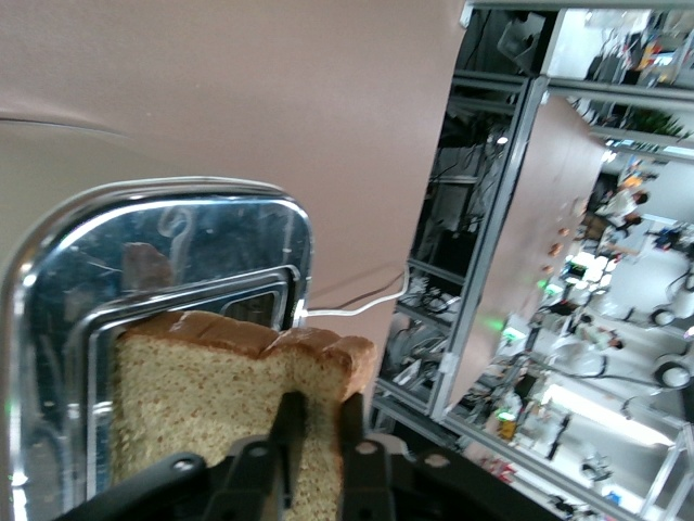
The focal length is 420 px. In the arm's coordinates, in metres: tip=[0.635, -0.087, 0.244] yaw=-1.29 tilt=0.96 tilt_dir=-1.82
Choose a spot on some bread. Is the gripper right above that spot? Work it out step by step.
Bread: at (218, 407)
Spot straight below the gripper: (64, 240)
Error right in the picture ≈ -0.025 m (as if seen from straight overhead; perspective puts the point's pixel right of the landing spot)
Error up in the picture ≈ 0.007 m (as if seen from straight overhead; perspective puts the point's pixel below the landing spot)
Picture right, in the arm's axes = (cos(yaw), sin(yaw)) = (cos(-1.29), sin(-1.29)) = (0.277, -0.961)
Picture up, in the arm's axes = (-sin(yaw), cos(yaw)) = (0.961, 0.277)
Move = error right · picture right + error up · picture up = -0.025 · (0.277, -0.961) + 0.007 · (0.961, 0.277) = (0.000, 0.026) m
Goal = tip + move = (0.635, -0.087) + (0.000, 0.026) = (0.635, -0.061) m
Distance to move = √(0.000² + 0.026²) = 0.026 m
Lined up (within 0.02 m)? 0.026 ≥ 0.02, so no
